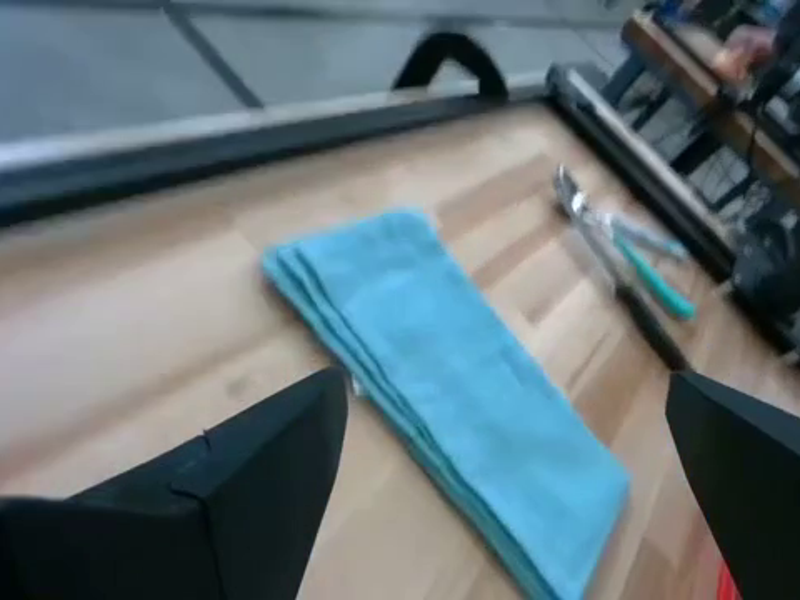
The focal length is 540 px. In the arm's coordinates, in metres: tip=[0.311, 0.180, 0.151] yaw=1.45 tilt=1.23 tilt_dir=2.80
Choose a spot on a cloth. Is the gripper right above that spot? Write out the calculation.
Cloth: pixel (447, 394)
Going straight down, the gripper lands: below the image
Error right in the image: about 0.061 m
Error up in the image: about 0.117 m
Image right, in the arm's axes = (cos(yaw), sin(yaw)) = (cos(1.45), sin(1.45)) = (0.121, 0.993)
Image up, in the arm's axes = (-sin(yaw), cos(yaw)) = (-0.993, 0.121)
Move = error right * image right + error up * image up = 0.061 * (0.121, 0.993) + 0.117 * (-0.993, 0.121) = (-0.109, 0.075) m
Target = tip + move = (0.311, 0.180) + (-0.109, 0.075) = (0.202, 0.255) m
Distance to move = sqrt((-0.109)^2 + 0.075^2) = 0.132 m
Lined up (within 0.02 m)? 0.132 >= 0.02, so no
